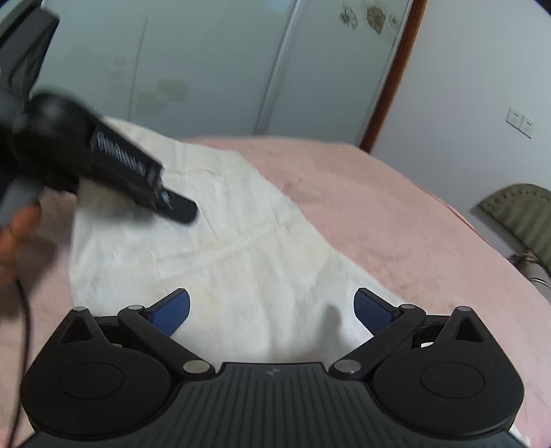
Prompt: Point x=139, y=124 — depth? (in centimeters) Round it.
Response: About 56 cm.

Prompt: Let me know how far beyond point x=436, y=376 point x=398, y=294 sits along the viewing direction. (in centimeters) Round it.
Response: by 19 cm

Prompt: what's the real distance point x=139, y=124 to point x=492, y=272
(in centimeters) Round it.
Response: Looks like 86 cm.

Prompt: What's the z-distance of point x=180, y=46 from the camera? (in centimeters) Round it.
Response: Point x=180, y=46 sits about 49 cm away.

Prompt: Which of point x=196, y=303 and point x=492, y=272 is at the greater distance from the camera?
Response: point x=492, y=272

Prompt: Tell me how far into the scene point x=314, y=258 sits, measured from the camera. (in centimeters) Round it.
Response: It's about 20 cm away.

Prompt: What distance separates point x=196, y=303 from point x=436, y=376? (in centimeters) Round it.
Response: It's about 13 cm.

